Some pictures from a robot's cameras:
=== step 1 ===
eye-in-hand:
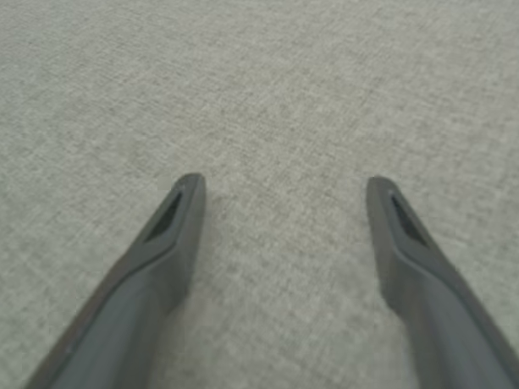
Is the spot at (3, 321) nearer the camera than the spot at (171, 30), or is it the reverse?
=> the spot at (3, 321)
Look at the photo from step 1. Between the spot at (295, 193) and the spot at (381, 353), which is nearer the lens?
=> the spot at (381, 353)
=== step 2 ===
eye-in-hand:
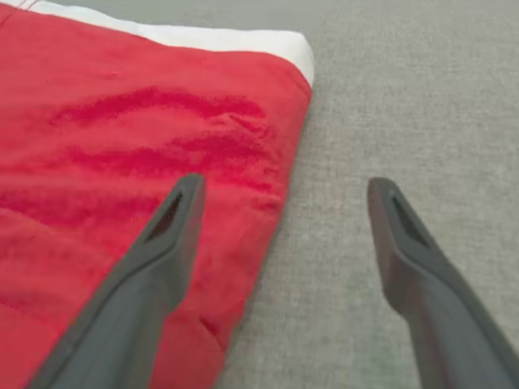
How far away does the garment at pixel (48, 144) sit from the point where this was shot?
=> approximately 148 mm
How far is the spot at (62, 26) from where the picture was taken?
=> approximately 195 mm
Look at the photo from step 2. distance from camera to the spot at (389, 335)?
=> approximately 121 mm
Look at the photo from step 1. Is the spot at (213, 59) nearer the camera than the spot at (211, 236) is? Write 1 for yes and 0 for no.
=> 0
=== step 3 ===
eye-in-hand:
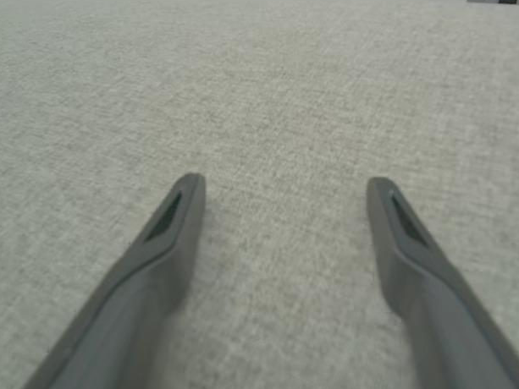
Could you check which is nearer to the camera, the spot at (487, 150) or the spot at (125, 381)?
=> the spot at (125, 381)
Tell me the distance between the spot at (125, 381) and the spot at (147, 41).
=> approximately 173 mm
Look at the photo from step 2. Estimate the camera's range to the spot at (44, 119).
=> approximately 153 mm
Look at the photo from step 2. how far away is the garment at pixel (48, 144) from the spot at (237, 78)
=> approximately 73 mm
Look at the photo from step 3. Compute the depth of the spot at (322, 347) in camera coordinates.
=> approximately 78 mm
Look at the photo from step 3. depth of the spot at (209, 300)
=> approximately 90 mm
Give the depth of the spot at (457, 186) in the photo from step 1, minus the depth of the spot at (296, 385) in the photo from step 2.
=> -22 mm
